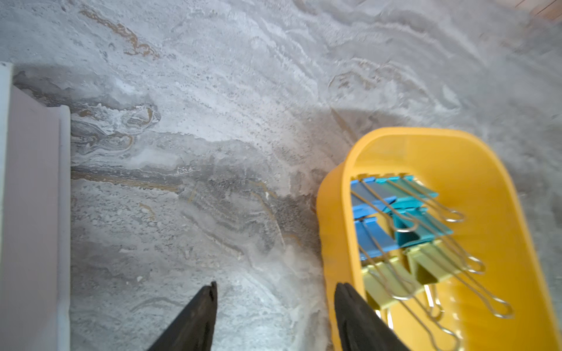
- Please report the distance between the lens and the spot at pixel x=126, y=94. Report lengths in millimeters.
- 161 mm.
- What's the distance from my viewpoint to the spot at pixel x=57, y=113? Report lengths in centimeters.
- 14.3 cm.
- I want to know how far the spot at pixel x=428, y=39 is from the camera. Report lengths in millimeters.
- 270 mm.
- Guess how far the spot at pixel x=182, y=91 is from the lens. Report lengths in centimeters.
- 17.2 cm.
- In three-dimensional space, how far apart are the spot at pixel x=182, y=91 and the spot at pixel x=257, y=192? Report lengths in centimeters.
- 10.5 cm.
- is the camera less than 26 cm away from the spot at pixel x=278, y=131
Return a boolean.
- True
